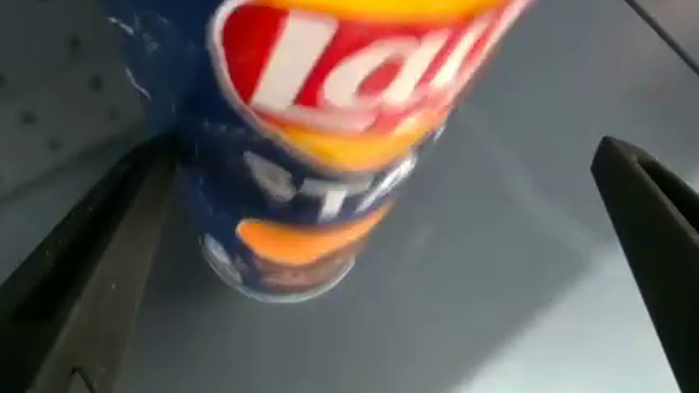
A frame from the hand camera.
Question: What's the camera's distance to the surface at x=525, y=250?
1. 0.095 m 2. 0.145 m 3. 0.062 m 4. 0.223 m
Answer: 4.

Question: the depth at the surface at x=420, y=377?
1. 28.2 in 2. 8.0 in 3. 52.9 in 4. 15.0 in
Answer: 2.

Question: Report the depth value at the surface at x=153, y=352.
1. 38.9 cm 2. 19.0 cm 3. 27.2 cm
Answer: 2.

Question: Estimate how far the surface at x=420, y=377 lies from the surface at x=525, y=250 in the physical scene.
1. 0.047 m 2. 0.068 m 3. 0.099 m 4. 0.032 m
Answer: 2.

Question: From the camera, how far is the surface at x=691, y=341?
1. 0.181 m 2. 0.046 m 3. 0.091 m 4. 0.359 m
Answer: 3.

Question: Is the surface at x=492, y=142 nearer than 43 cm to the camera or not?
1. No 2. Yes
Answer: 2.

